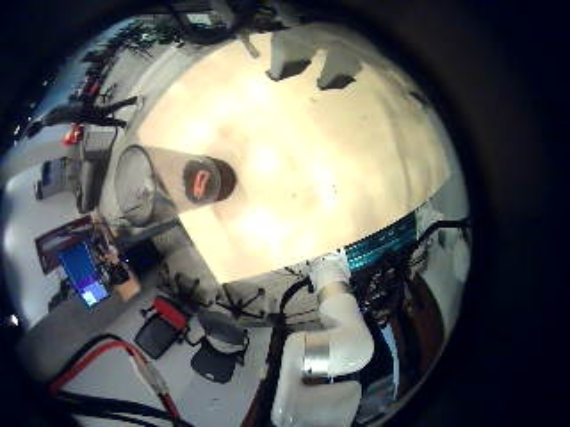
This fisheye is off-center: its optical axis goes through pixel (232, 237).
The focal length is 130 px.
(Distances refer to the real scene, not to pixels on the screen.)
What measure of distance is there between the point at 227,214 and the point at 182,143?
27.9 centimetres

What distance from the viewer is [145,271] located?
180.5 cm

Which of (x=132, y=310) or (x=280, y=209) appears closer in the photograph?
(x=280, y=209)

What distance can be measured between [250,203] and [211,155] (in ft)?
0.594

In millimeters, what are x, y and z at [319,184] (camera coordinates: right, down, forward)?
(210, -127, 272)

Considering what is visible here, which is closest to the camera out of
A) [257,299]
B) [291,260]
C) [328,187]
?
[328,187]

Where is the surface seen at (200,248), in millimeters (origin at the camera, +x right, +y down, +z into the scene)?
(-120, 44, 487)

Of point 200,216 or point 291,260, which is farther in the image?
point 200,216

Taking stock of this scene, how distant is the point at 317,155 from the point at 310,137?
47 millimetres

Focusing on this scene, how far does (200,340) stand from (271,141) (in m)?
1.606

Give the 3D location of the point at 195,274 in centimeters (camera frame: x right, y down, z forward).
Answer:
(-50.6, 52.0, 172.1)

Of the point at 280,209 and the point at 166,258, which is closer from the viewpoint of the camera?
the point at 280,209

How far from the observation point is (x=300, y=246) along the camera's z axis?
1.134 feet

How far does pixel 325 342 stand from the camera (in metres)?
0.153

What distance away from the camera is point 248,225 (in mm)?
382

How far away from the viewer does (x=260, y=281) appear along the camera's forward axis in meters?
1.362

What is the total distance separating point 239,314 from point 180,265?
1015 mm

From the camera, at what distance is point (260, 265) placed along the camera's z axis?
416 mm

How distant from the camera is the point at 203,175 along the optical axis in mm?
221

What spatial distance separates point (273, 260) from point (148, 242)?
208.3 cm

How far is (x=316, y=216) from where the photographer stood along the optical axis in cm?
30.2

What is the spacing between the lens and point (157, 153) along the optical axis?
0.134 meters

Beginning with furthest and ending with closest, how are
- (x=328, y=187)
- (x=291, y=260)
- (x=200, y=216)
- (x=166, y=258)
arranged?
1. (x=166, y=258)
2. (x=200, y=216)
3. (x=291, y=260)
4. (x=328, y=187)
